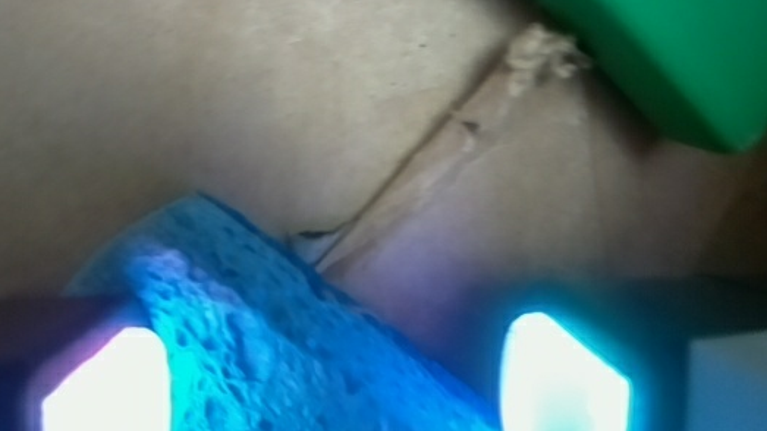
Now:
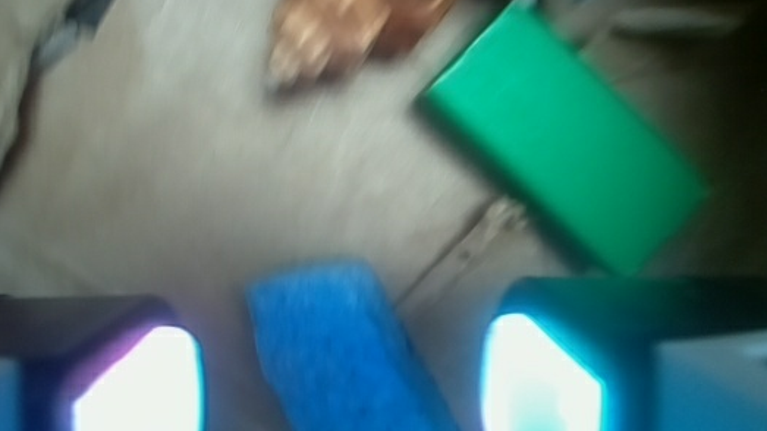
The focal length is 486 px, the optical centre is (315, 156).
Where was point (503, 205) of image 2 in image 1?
[535, 43]
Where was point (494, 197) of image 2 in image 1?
[521, 30]
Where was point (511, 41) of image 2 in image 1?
out of view
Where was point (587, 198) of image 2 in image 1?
[691, 14]
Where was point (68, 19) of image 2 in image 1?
out of view
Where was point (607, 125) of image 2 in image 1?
out of view
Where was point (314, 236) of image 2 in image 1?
[221, 111]
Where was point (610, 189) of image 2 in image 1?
out of view
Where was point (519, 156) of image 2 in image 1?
out of view
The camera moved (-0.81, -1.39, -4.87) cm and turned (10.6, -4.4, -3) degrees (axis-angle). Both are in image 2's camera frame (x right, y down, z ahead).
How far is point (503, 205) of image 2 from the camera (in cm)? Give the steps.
Match in image 1: (535, 43)
Lens distortion: small
With the camera's turn undone = (535, 43) rotated by (-10.6, 4.4, 3) degrees = (579, 145)
Disparity in x = 579 - 503 = 76 px
Pixels from centre = 579 - 315 = 264 px
Depth = (focal length · move right - pixels from centre · move ahead) / disparity = (486 · (-0.81) - 264 · (-4.87)) / 76 = (-393.66 - (-1285.68)) / 76 = 892.02 / 76 = 11.7 cm
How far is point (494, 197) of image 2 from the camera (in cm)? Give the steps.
Match in image 1: (521, 30)
Lens distortion: small
With the camera's turn undone = (521, 30) rotated by (-10.6, 4.4, 3) degrees = (564, 132)
Disparity in x = 564 - 494 = 70 px
Pixels from centre = 564 - 315 = 249 px
Depth = (focal length · move right - pixels from centre · move ahead) / disparity = (486 · (-0.81) - 249 · (-4.87)) / 70 = (-393.66 - (-1212.63)) / 70 = 818.97 / 70 = 11.7 cm
